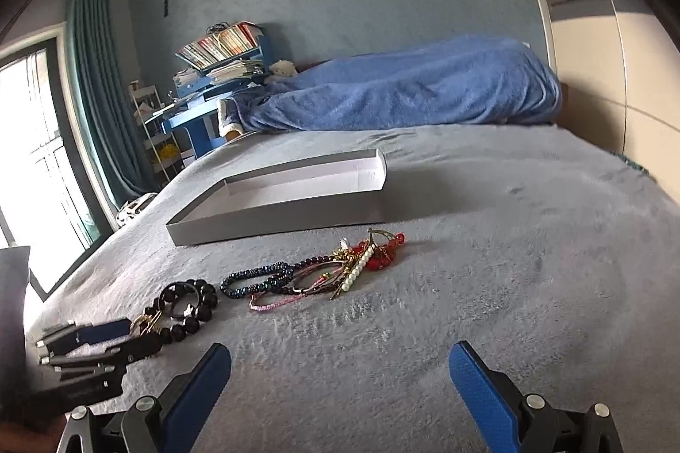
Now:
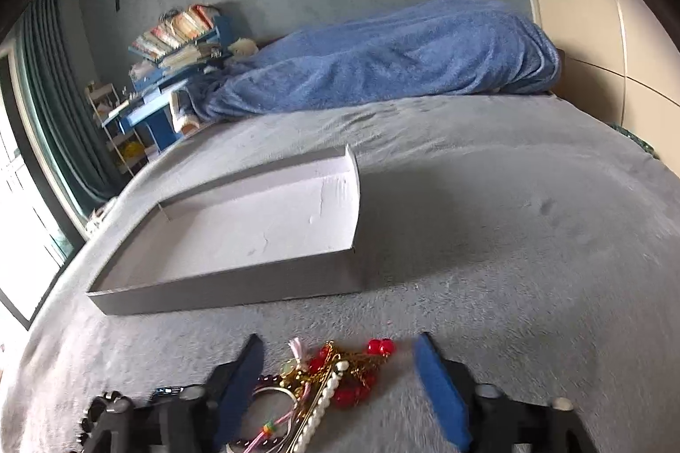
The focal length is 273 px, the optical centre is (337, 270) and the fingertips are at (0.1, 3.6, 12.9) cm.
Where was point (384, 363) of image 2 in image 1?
[399, 249]
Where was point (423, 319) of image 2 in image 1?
[423, 233]
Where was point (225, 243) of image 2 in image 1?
[287, 197]
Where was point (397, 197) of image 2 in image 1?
[410, 183]
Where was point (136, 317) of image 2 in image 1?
[208, 245]
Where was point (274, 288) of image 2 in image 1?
[327, 217]
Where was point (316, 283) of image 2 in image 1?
[356, 215]
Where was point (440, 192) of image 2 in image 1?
[442, 182]
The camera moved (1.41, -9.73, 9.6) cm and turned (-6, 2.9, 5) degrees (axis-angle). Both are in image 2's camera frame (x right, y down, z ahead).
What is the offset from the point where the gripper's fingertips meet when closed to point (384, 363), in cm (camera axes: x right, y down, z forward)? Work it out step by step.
Match in image 1: (399, 249)
Lens distortion: small
With the camera's turn undone = (399, 249) rotated by (6, -2.9, -5) degrees = (382, 216)
Disparity in y = 216 − 363 = -147 px
Pixels from centre = 216 − 270 = -54 px
Depth = (focal length × move down − pixels from centre × move ahead) / disparity = (273 × (-9.73) − (-54) × 9.6) / (-147) = (-2656.29 − (-518.4)) / (-147) = -2137.89 / (-147) = 14.5 cm
Right of the camera ≈ 2.6 cm
Down from the camera ≈ 5.3 cm
From the fingertips = (right, down, depth) − fingertips = (2.6, 5.3, 14.5) − (0.1, 3.6, 12.9) = (2.5, 1.7, 1.6) cm
Would closing now pinch that exact spot? no
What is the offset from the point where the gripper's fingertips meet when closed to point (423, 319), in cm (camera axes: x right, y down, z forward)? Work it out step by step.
Match in image 1: (423, 233)
Lens distortion: small
With the camera's turn undone = (423, 233) rotated by (6, -2.9, -5) degrees = (405, 197)
Disparity in y = 197 − 319 = -122 px
Pixels from centre = 197 − 270 = -73 px
Depth = (focal length × move down − pixels from centre × move ahead) / disparity = (273 × (-9.73) − (-73) × 9.6) / (-122) = (-2656.29 − (-700.8)) / (-122) = -1955.49 / (-122) = 16.0 cm
Right of the camera ≈ 5.3 cm
Down from the camera ≈ 3.0 cm
From the fingertips = (right, down, depth) − fingertips = (5.3, 3.0, 16.0) − (0.1, 3.6, 12.9) = (5.2, -0.6, 3.1) cm
Would closing now pinch that exact spot? no
